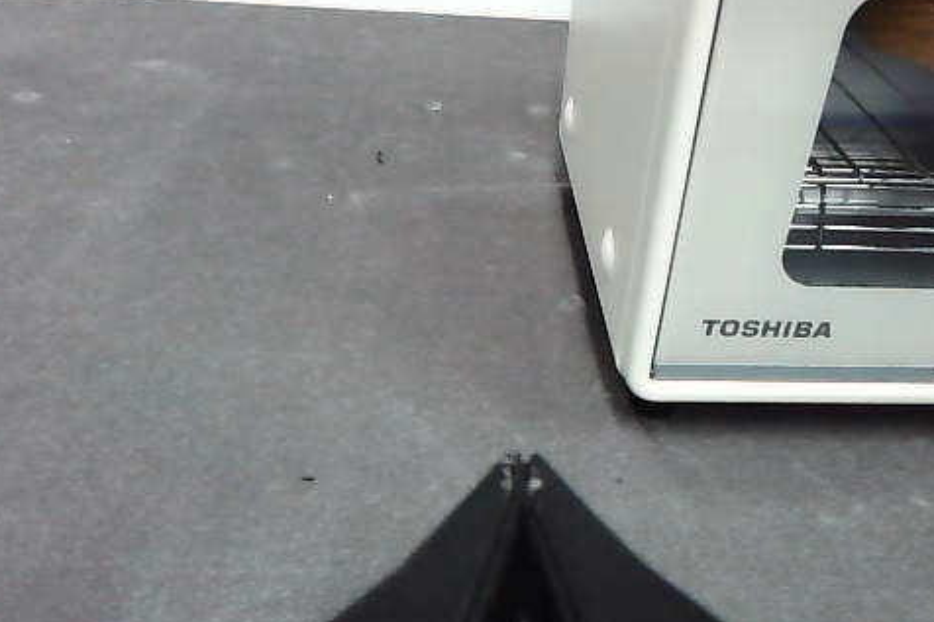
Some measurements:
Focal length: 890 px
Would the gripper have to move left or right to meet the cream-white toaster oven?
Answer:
right
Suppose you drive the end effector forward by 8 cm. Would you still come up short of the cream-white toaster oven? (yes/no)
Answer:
Yes.
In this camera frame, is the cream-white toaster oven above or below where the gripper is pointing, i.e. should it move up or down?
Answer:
up
